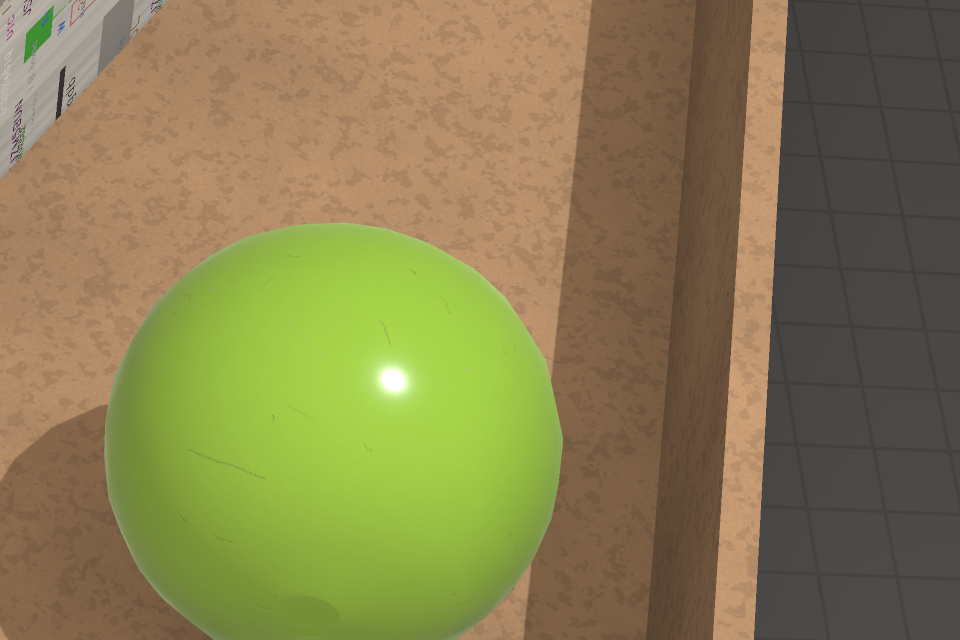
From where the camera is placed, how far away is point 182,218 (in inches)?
27.62

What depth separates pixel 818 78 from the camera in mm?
761

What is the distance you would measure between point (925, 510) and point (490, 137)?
0.398ft

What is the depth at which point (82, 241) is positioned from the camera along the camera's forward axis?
0.694 meters

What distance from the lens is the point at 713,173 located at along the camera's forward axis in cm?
67.8

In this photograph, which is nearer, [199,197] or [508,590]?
[508,590]

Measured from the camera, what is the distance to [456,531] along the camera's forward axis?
58.8cm

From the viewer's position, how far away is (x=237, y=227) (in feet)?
2.305

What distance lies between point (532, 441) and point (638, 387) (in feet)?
0.315

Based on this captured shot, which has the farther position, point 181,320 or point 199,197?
point 199,197

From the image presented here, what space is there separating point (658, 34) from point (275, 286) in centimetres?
19.0

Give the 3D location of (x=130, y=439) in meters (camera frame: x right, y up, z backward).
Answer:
(-0.059, -0.020, -0.597)

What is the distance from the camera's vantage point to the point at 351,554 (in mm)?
584

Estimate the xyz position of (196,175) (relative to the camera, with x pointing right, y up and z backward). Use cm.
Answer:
(-5.7, 2.9, -71.0)

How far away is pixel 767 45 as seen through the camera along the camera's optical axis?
65.6cm

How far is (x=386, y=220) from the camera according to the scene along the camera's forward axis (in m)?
0.710

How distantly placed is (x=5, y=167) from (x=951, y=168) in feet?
0.663

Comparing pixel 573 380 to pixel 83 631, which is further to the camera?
pixel 573 380

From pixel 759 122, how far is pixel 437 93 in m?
0.111

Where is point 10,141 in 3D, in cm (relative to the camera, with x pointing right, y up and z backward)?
(-9.3, 3.5, -69.4)

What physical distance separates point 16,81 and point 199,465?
0.128m
